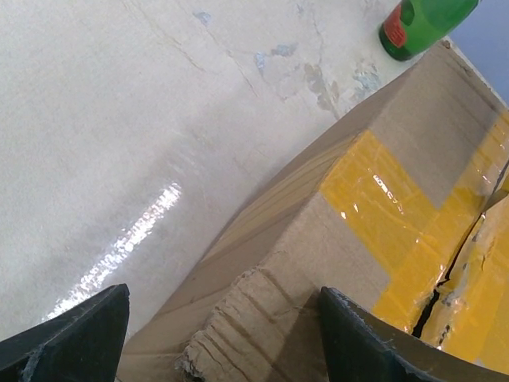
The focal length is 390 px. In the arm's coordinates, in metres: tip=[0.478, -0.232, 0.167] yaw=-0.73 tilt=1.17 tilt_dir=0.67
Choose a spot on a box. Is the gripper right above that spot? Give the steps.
Box: pixel (369, 217)
Where the gripper would land: (221, 295)
Gap right in the image ≈ 0.061 m
Gap up in the image ≈ 0.035 m
Image right, in the arm's axes = (cos(yaw), sin(yaw)) = (cos(-0.73), sin(-0.73)) = (0.745, -0.667)
Image up, in the arm's axes = (-sin(yaw), cos(yaw)) = (0.667, 0.745)
Move = gap right × image right + gap up × image up = 0.061 × (0.745, -0.667) + 0.035 × (0.667, 0.745) = (0.069, -0.015) m
Goal = tip + move = (0.478, -0.232) + (0.069, -0.015) = (0.547, -0.247) m
Length of the move = √(0.069² + (-0.015)²) = 0.071 m
Lined up (within 0.02 m)? 0.071 ≥ 0.02, so no
